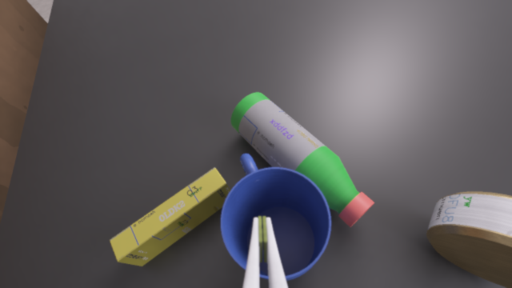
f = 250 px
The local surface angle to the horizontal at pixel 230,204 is 89 degrees.
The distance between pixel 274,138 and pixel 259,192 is 6cm.
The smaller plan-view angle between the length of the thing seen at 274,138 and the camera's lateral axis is 50 degrees.
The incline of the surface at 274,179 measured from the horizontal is 89 degrees.
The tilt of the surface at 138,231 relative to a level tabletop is 0 degrees.
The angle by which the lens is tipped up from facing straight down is 31 degrees.
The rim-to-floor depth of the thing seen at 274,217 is 8cm.
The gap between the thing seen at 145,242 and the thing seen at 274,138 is 5cm.
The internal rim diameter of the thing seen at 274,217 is 7cm.
